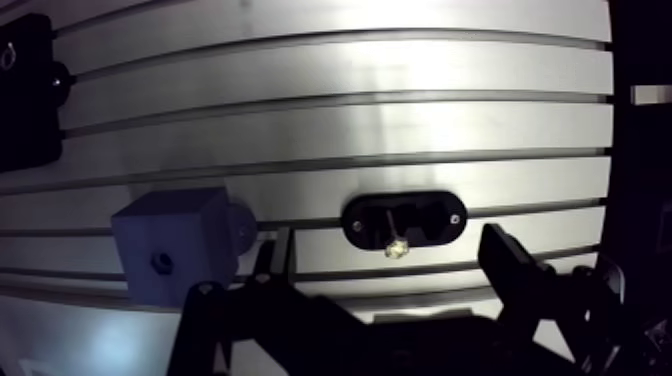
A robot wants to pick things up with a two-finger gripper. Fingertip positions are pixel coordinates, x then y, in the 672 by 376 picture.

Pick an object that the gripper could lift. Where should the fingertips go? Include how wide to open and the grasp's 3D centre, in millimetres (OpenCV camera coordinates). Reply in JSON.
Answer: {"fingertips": [[407, 266], [410, 189]], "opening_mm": 64, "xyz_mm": [69, 29, 295]}

